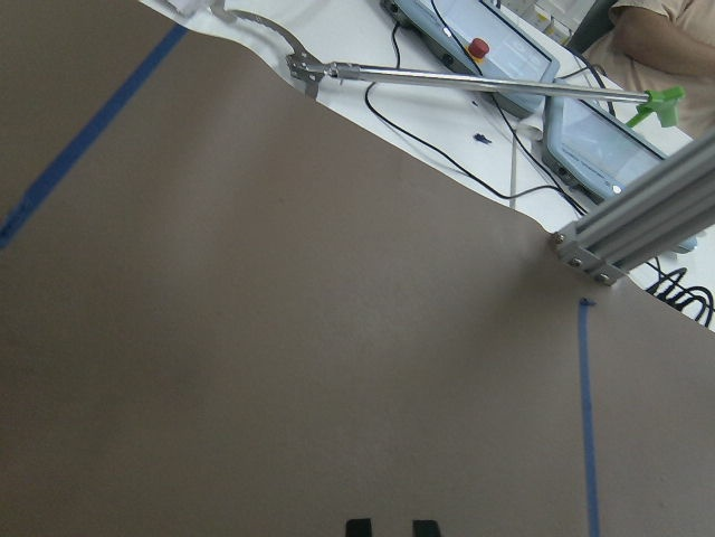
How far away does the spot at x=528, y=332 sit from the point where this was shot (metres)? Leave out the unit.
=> 0.409
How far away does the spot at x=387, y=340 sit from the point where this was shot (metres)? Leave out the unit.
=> 0.340
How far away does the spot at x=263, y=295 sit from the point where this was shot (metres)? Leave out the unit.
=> 0.313
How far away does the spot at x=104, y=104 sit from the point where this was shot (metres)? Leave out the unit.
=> 0.326
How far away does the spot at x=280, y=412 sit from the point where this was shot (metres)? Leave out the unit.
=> 0.282
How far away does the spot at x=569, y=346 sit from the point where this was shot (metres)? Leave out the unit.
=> 0.424
